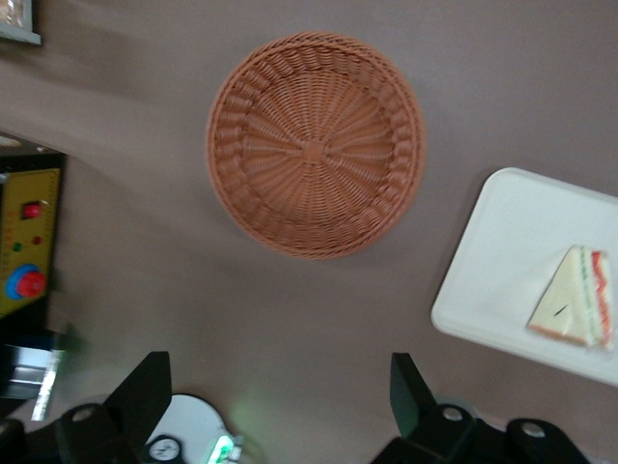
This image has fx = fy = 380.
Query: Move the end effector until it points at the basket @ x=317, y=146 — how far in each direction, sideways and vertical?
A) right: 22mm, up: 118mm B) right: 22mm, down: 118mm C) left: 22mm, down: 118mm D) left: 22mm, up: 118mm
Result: A
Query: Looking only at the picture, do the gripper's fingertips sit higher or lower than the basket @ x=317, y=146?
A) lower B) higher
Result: A
